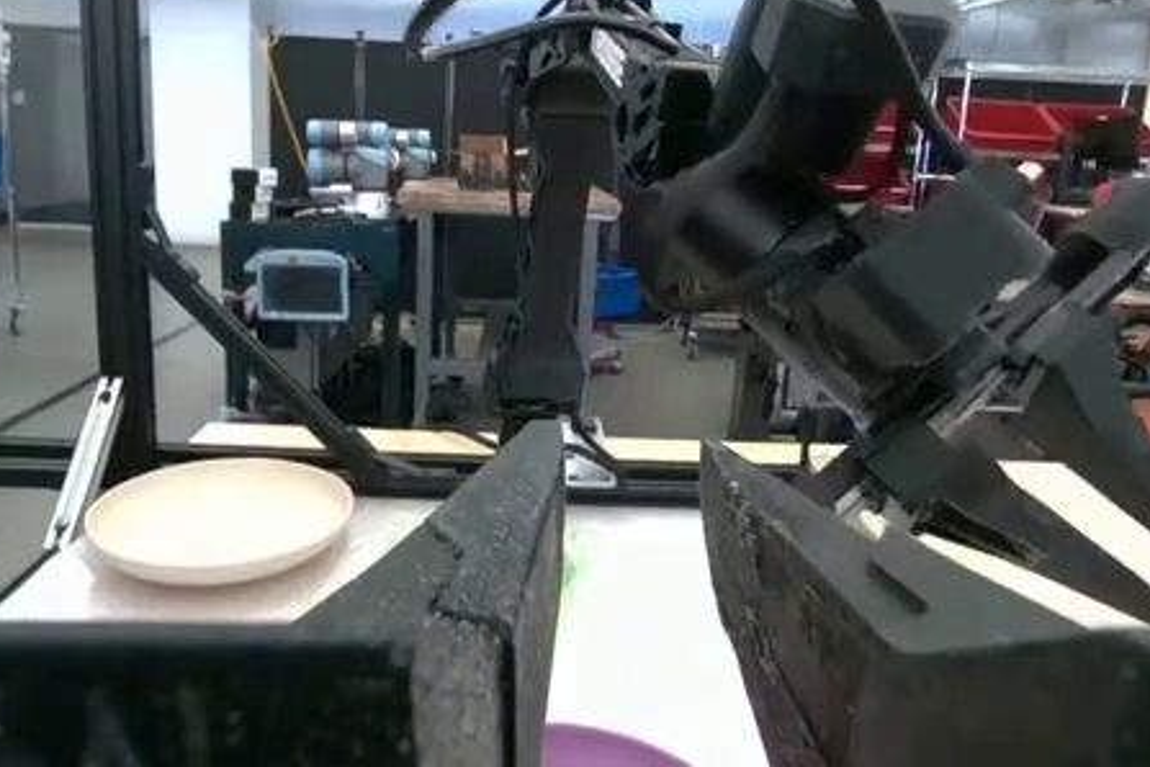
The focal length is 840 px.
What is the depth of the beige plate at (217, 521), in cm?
60.3
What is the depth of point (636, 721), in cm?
46.1
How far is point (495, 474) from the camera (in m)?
0.088
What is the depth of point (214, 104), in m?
4.287
